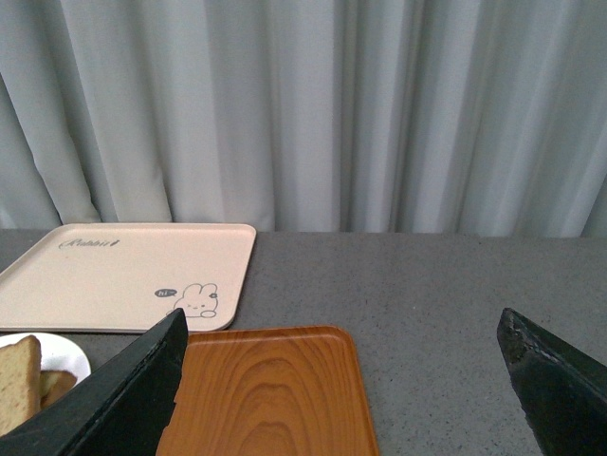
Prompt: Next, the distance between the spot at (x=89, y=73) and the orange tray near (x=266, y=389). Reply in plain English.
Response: Roughly 50.7 cm in a straight line.

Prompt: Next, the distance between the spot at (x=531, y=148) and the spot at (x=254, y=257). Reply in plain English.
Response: Roughly 49.1 cm in a straight line.

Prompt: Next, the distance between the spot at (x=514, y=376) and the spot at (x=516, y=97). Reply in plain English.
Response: Roughly 62.9 cm in a straight line.

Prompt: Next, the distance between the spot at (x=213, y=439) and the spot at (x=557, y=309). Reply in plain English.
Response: Roughly 47.2 cm in a straight line.

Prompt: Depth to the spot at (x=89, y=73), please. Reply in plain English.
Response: Its depth is about 54.8 cm.

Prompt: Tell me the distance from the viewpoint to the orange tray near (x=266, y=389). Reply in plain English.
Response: The depth is 40.7 cm.

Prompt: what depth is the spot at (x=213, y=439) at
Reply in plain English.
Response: 36.1 cm, roughly.

